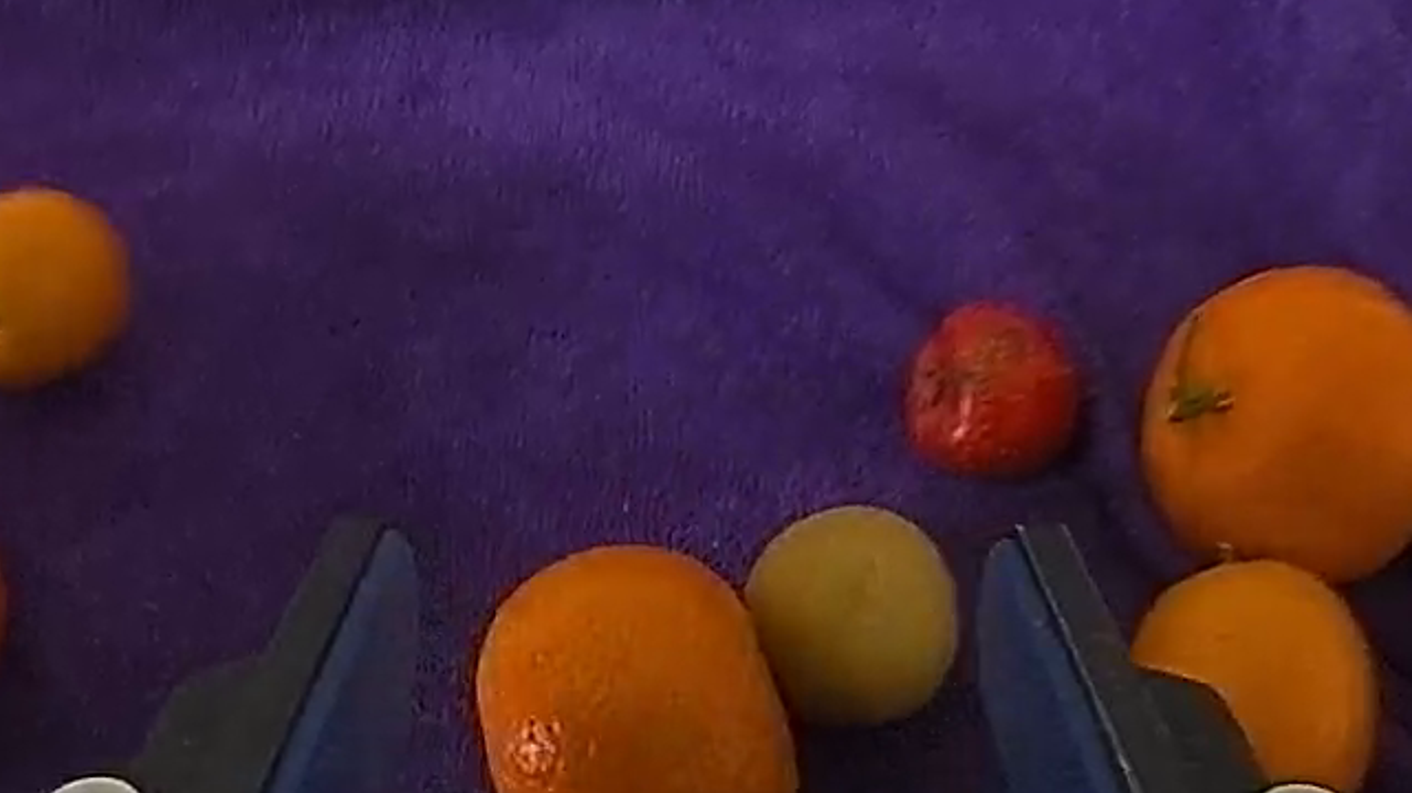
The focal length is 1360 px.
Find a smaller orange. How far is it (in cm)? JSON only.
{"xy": [1256, 668], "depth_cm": 13.7}
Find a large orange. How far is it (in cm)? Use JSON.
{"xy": [637, 723], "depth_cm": 13.1}
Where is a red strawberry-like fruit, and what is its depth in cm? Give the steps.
Pixel: (990, 393)
Edges: (904, 390), (1084, 390)
Span in pixels = 1084 - 904 = 180 px
True span ≈ 2.5 cm
Distance = focal length * true span / span in pixels = 1360 * 2.5 / 180 = 18.9 cm
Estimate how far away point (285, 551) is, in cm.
18.3
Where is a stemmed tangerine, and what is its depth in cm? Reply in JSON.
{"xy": [1300, 421], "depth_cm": 15.2}
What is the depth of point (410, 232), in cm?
22.5
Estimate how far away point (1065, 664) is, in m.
0.093
